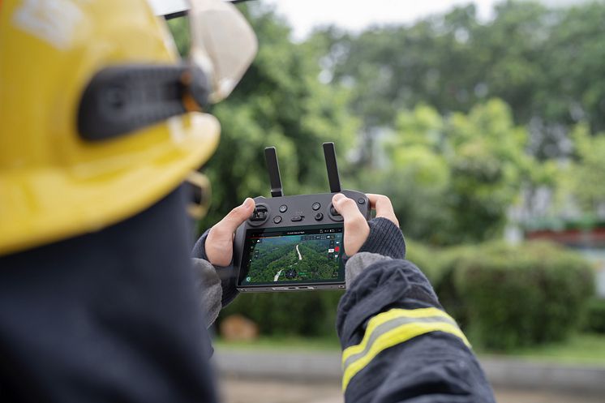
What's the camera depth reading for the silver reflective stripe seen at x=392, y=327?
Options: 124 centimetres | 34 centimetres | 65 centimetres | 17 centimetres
124 centimetres
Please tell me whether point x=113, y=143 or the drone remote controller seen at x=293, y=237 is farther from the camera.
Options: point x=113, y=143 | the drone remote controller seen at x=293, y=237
the drone remote controller seen at x=293, y=237
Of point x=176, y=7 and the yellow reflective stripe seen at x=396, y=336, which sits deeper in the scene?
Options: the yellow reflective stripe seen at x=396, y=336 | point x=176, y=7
point x=176, y=7
